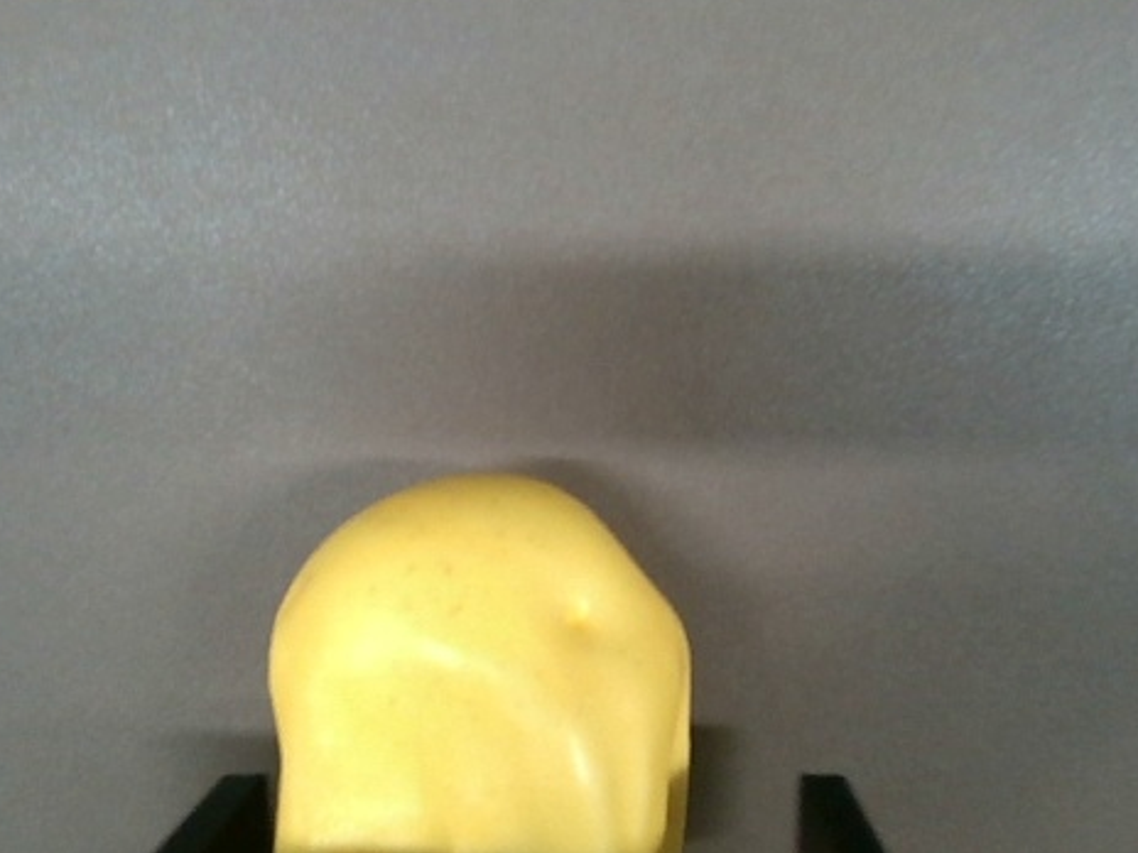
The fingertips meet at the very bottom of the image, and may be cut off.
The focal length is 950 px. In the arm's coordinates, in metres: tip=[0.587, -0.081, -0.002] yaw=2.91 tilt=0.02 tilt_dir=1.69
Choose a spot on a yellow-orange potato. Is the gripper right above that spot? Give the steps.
Yellow-orange potato: pixel (479, 694)
Where the gripper would land: (536, 842)
Offset right in the image ≈ -0.003 m
Offset up in the image ≈ 0.040 m
Image right, in the arm's axes = (cos(yaw), sin(yaw)) = (cos(2.91), sin(2.91)) = (-0.973, 0.230)
Image up, in the arm's axes = (-sin(yaw), cos(yaw)) = (-0.230, -0.973)
Move = offset right * image right + offset up * image up = -0.003 * (-0.973, 0.230) + 0.040 * (-0.230, -0.973) = (-0.006, -0.040) m
Goal = tip + move = (0.587, -0.081) + (-0.006, -0.040) = (0.581, -0.121) m
Distance to move = sqrt((-0.006)^2 + (-0.040)^2) = 0.040 m
Lined up (within 0.02 m)? 0.040 >= 0.02, so no
